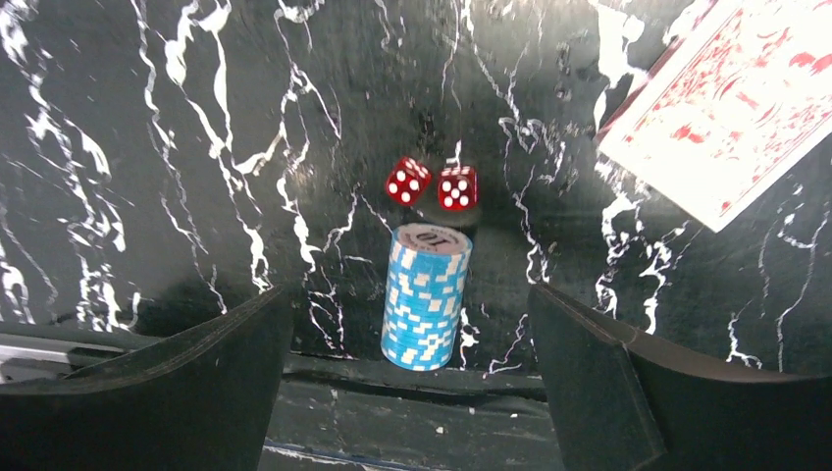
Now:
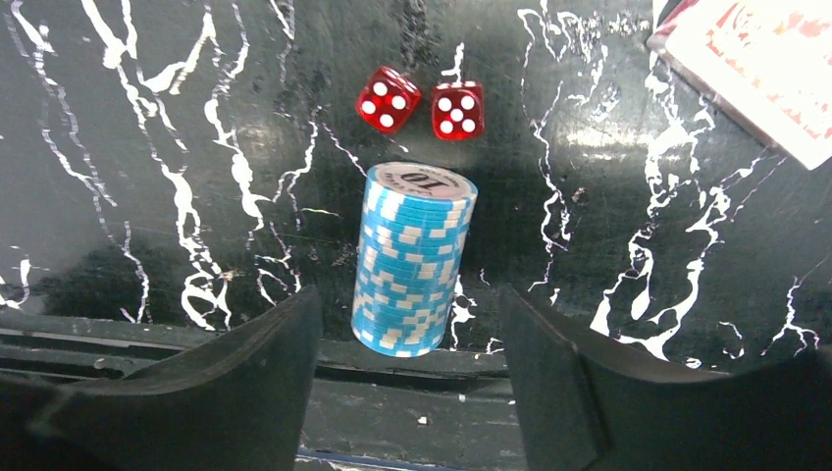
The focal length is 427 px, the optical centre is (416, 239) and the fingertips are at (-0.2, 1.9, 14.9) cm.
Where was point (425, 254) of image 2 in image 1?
[433, 293]
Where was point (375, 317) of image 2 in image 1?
[398, 339]
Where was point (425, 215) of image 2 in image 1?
[432, 265]
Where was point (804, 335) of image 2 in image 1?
[748, 360]
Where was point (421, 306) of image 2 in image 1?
[431, 331]
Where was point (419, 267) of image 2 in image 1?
[429, 302]
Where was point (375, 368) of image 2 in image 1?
[401, 385]
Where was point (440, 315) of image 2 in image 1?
[446, 339]
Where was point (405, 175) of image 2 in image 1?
[420, 234]
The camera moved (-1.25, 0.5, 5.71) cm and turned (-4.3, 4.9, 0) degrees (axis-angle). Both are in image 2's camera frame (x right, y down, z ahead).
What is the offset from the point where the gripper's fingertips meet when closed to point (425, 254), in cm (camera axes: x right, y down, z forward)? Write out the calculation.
In image 1: (433, 293)
Lens distortion: small
Corrected for the turn = (433, 293) rotated by (4.3, -4.9, 0) degrees = (396, 261)
Shift in x = 396 − 425 = -29 px
Pixels from centre = 396 − 416 = -20 px
Depth = (focal length × move right − pixels from centre × move ahead) / shift = (427 × (-1.25) − (-20) × 5.71) / (-29) = (-533.75 − (-114.2)) / (-29) = -419.55 / (-29) = 14.5 cm
Right of the camera = (x − centre x) × depth / focal length = (425 − 416) × 14.5 / 427 = 0.3 cm
Down from the camera = (y − centre y) × depth / focal length = (254 − 239) × 14.5 / 427 = 0.5 cm
Offset = (right, down, depth) − fingertips = (0.3, 0.5, 14.5) − (-0.2, 1.9, 14.9) = (0.5, -1.4, -0.4) cm
Between the fingers? maybe
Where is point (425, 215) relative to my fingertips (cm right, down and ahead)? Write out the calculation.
In image 1: (432, 265)
Lens distortion: small
Corrected for the turn = (432, 265) rotated by (4.3, -4.9, 0) degrees = (395, 233)
Shift in x = 395 − 425 = -30 px
Pixels from centre = 395 − 416 = -21 px
Depth = (focal length × move right − pixels from centre × move ahead) / shift = (427 × (-1.25) − (-21) × 5.71) / (-30) = (-533.75 − (-119.91)) / (-30) = -413.84 / (-30) = 13.8 cm
Right of the camera = (x − centre x) × depth / focal length = (425 − 416) × 13.8 / 427 = 0.3 cm
Down from the camera = (y − centre y) × depth / focal length = (215 − 239) × 13.8 / 427 = -0.8 cm
Offset = (right, down, depth) − fingertips = (0.3, -0.8, 13.8) − (-0.2, 1.9, 14.9) = (0.5, -2.7, -1.1) cm
Between the fingers? no
